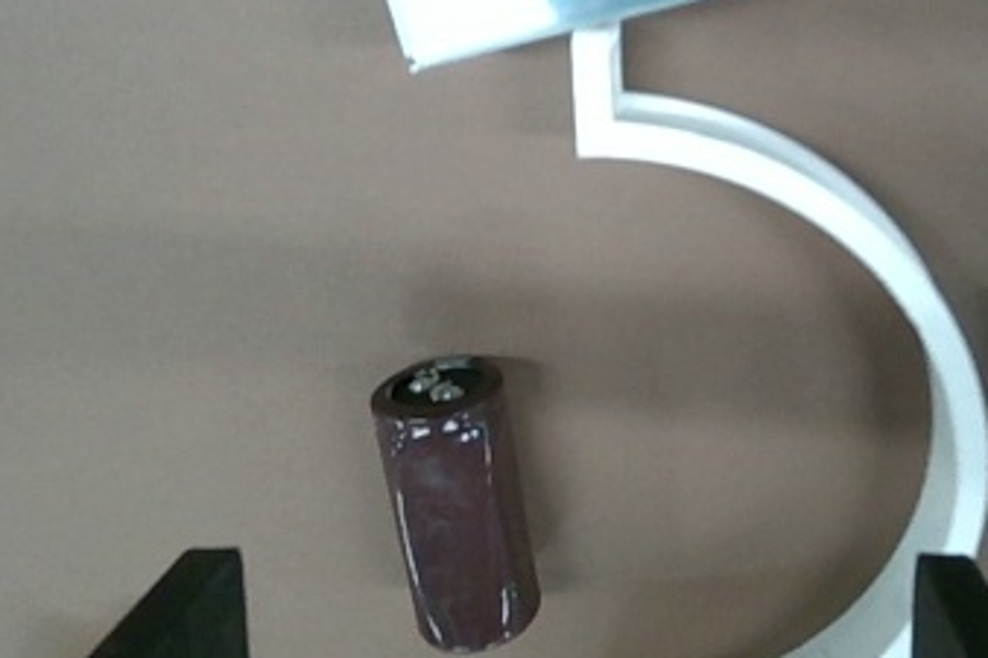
Suppose the robot wants the white curved bracket dead centre in its view. Should it rotate the camera right or left?
Right
Camera's view: is rightward or leftward the way to push the white curved bracket so it ends up touching the electrolytic capacitor?
Leftward
Turn the image upside down: which of the white curved bracket or the electrolytic capacitor would now appear lower?
The white curved bracket
